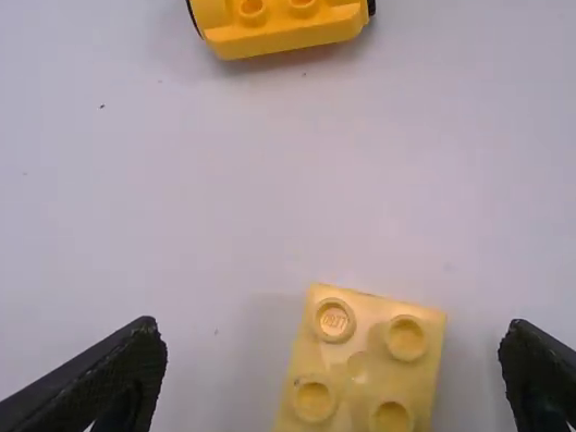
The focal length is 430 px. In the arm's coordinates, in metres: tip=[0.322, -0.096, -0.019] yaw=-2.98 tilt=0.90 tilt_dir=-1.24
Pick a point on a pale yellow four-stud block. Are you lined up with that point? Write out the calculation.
Pale yellow four-stud block: pixel (365, 369)
Where the gripper would land if it went straight down: (330, 342)
Error right in the picture ~ 0.008 m
Error up in the picture ~ -0.005 m
Picture right, in the arm's axes = (cos(yaw), sin(yaw)) = (cos(-2.98), sin(-2.98)) = (-0.987, -0.161)
Picture up, in the arm's axes = (-sin(yaw), cos(yaw)) = (0.161, -0.987)
Move = error right * picture right + error up * picture up = 0.008 * (-0.987, -0.161) + (-0.005) * (0.161, -0.987) = (-0.009, 0.004) m
Goal = tip + move = (0.322, -0.096) + (-0.009, 0.004) = (0.313, -0.092) m
Distance to move = sqrt((-0.009)**2 + 0.004**2) = 0.010 m
Lined up (within 0.02 m)? 0.010 < 0.02, so yes
